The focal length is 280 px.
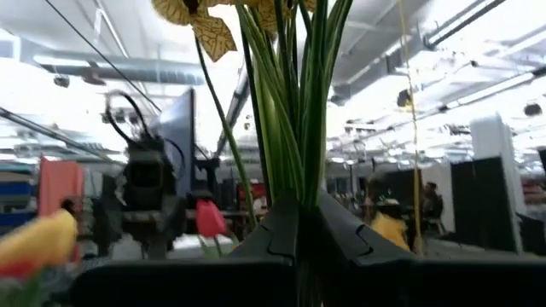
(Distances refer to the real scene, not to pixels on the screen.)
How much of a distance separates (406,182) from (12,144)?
255.78 inches

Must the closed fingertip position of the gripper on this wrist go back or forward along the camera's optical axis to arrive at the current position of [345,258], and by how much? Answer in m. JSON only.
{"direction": "back", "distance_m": 0.050}

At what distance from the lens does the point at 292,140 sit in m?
0.101

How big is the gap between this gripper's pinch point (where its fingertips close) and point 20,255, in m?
0.232

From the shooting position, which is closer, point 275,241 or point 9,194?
point 275,241

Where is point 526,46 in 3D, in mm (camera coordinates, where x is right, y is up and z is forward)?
(3157, 1371, 3450)

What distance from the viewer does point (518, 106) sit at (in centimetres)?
409.2

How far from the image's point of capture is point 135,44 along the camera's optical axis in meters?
3.191

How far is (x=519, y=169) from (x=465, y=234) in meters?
1.488

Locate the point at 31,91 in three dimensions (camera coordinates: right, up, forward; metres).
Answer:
(-3.228, 0.824, 3.557)

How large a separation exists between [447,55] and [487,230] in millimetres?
3048

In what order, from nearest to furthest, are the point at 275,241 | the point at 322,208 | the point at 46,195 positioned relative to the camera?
1. the point at 275,241
2. the point at 322,208
3. the point at 46,195

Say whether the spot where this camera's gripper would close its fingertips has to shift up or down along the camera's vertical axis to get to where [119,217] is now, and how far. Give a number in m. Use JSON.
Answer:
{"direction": "down", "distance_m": 0.061}

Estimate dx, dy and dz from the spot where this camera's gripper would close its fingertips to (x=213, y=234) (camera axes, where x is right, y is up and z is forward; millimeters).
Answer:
(-96, -88, 260)

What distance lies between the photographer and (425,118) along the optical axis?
483.9 centimetres

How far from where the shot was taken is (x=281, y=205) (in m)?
0.087

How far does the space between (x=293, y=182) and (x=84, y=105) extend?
513.7 centimetres

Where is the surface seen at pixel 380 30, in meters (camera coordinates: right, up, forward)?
(1.293, 1.556, 3.417)

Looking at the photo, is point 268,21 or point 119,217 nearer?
point 268,21

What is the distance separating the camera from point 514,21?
10.117 ft

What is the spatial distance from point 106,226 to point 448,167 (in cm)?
623.0

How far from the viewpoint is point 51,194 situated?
3636mm

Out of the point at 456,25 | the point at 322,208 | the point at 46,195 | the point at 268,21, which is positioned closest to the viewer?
the point at 322,208

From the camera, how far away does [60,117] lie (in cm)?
416.8

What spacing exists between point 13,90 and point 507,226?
7.242 metres

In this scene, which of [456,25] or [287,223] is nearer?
[287,223]

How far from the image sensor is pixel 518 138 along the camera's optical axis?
4248mm
